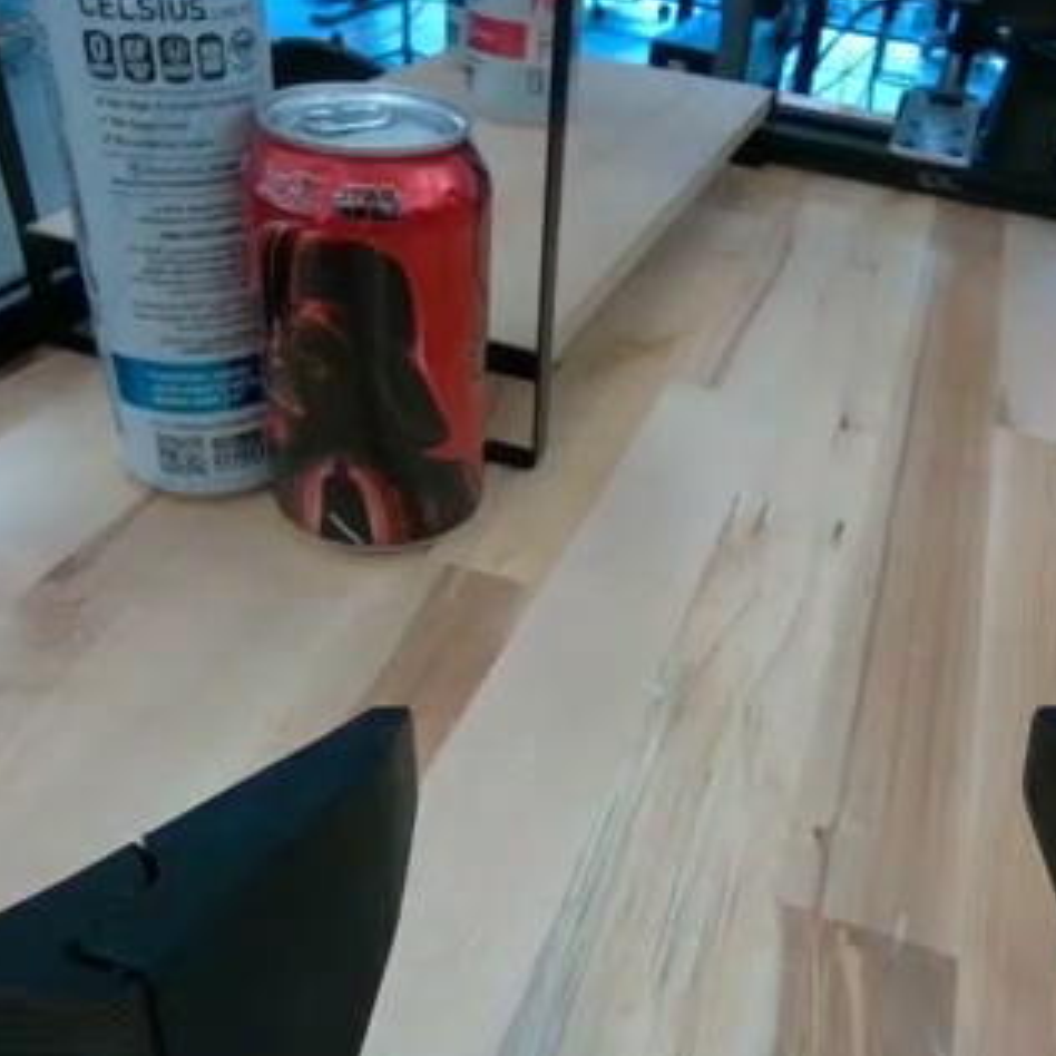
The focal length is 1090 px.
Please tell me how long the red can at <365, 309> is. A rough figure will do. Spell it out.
five inches
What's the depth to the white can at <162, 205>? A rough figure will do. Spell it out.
eleven inches
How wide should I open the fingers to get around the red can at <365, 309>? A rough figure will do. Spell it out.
two inches
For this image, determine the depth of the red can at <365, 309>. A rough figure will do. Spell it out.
eleven inches
